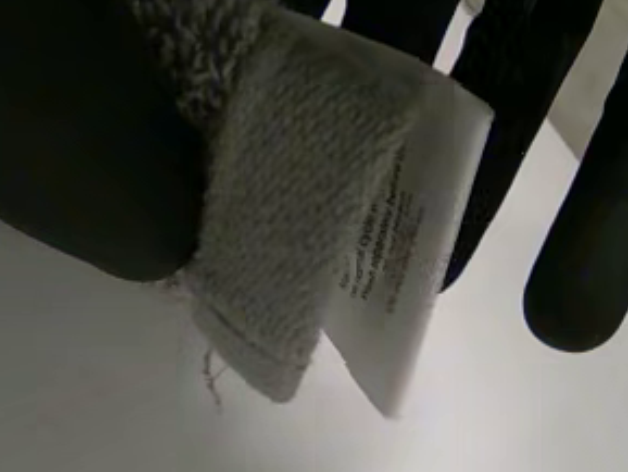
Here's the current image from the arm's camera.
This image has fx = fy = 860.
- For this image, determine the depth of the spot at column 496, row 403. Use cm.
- approx. 30.5 centimeters
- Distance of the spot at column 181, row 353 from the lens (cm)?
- approx. 20.8 centimeters
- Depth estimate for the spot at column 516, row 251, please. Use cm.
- approx. 42.1 centimeters
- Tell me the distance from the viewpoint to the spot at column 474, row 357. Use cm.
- approx. 31.5 centimeters
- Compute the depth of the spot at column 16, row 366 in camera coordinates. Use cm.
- approx. 17.3 centimeters
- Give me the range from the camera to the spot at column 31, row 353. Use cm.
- approx. 17.8 centimeters
